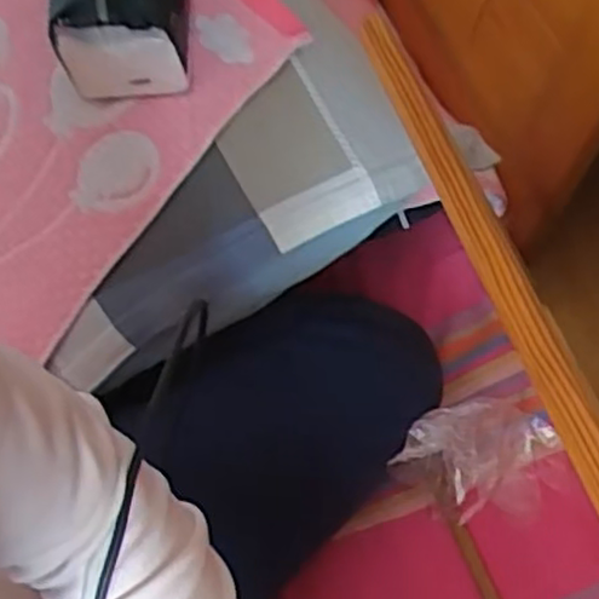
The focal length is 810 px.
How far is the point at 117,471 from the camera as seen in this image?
0.40 metres

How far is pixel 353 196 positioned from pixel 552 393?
29.4 centimetres

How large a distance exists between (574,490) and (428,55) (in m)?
0.45

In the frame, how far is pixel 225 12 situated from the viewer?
643 mm

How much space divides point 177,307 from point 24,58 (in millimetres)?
223

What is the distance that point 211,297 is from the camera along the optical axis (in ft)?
1.98

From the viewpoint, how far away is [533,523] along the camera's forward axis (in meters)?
0.64

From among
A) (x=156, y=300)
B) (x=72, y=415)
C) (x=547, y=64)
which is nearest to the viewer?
(x=72, y=415)

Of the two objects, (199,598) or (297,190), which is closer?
(199,598)

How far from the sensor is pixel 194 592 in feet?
1.29

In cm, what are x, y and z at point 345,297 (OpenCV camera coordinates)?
(3.9, -0.1, 67.7)

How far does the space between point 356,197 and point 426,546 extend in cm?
28.7

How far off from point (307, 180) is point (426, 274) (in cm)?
18.8

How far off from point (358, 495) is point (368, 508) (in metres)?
0.01

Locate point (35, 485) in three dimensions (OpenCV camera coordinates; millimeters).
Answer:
(-113, 80, 349)

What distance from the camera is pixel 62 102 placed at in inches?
24.34

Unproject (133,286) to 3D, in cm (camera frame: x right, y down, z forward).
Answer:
(-11.8, -0.8, 59.5)

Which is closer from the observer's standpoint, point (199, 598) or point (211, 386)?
point (199, 598)

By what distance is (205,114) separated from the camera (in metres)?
0.62

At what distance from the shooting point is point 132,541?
38.8 centimetres

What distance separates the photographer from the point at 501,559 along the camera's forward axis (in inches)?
24.65

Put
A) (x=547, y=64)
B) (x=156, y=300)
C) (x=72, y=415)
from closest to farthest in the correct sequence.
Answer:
(x=72, y=415) < (x=156, y=300) < (x=547, y=64)
